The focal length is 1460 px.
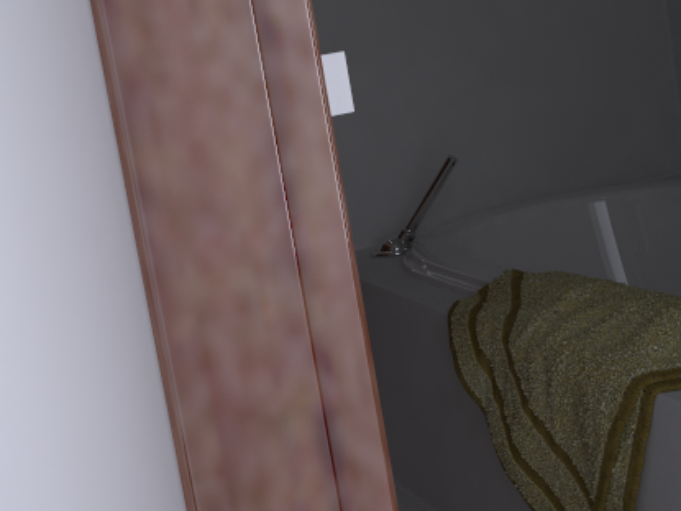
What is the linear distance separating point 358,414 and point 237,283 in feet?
0.25

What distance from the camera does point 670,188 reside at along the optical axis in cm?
338

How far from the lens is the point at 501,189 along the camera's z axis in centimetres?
357

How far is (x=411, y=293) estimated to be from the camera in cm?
289

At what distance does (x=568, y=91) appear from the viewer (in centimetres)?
360

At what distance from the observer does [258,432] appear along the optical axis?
58 cm

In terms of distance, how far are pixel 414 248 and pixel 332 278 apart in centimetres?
259

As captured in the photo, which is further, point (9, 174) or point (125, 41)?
point (9, 174)

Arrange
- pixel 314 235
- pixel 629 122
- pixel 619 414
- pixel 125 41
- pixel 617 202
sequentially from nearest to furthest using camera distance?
1. pixel 125 41
2. pixel 314 235
3. pixel 619 414
4. pixel 617 202
5. pixel 629 122

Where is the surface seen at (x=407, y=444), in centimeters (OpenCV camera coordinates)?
(14, 39, 305)

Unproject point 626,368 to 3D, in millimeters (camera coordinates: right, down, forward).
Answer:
(403, 161, 2044)

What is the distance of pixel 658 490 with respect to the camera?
6.69ft

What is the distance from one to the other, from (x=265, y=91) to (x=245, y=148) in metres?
0.02

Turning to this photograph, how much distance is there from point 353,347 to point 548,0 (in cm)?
308

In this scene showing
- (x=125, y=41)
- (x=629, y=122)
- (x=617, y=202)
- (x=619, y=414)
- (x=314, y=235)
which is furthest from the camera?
(x=629, y=122)

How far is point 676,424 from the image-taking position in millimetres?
1947

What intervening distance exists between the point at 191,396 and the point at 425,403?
2.35m

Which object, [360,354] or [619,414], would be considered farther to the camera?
[619,414]

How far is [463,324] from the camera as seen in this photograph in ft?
8.34

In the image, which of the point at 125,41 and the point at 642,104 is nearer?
the point at 125,41

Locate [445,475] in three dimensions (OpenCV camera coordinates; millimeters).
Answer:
(207, 428, 2875)

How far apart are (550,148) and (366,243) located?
0.53m

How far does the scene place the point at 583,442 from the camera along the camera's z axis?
218 cm
